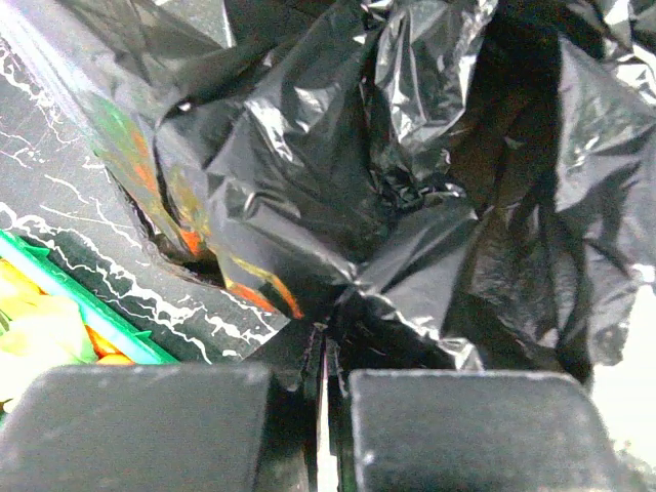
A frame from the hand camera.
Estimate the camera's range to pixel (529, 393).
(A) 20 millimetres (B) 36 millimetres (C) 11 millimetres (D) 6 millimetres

B

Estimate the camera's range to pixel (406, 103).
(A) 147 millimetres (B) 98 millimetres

B

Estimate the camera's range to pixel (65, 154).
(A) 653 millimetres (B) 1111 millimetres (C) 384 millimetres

C

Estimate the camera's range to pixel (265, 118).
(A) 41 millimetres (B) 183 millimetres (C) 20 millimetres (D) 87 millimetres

D

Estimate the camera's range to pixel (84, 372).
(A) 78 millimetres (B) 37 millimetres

B

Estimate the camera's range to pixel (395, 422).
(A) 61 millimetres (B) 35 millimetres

B

